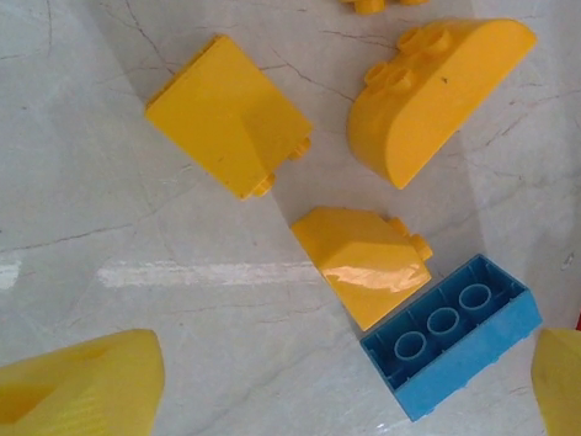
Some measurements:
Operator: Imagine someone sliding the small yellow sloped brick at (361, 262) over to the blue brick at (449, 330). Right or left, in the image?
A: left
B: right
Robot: B
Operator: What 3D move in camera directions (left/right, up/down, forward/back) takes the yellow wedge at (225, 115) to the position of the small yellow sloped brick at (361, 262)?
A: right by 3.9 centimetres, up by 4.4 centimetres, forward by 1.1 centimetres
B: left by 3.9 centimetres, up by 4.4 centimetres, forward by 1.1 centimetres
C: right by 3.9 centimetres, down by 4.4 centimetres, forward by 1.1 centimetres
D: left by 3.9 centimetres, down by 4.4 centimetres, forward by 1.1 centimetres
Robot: C
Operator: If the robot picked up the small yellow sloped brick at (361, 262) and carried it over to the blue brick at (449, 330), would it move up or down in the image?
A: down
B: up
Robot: A
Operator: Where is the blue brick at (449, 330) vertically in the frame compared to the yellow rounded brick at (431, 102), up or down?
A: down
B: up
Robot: A
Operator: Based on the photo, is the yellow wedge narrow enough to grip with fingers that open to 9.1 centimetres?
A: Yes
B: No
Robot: A
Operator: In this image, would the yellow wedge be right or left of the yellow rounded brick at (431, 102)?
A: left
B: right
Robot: A
